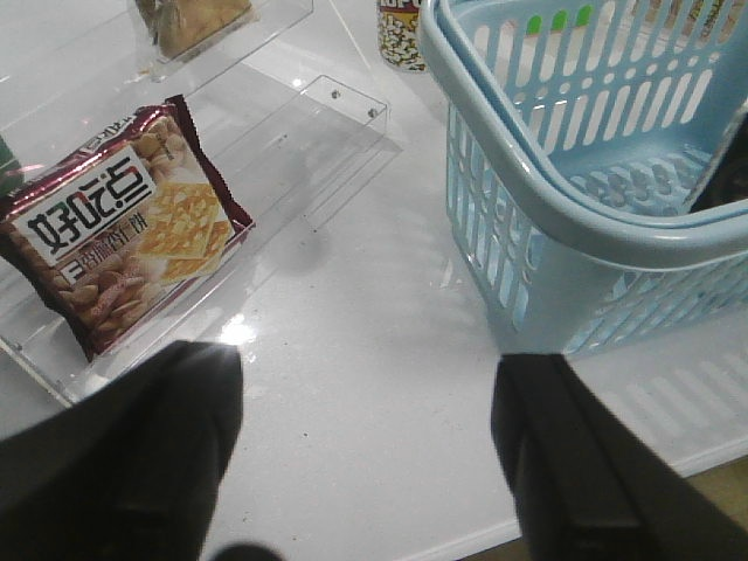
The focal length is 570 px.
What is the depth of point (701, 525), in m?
0.068
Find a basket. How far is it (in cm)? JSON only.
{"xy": [588, 123], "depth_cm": 47.5}
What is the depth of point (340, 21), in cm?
65.4
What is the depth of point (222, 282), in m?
0.440
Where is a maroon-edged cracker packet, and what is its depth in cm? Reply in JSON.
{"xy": [133, 216], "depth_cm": 36.5}
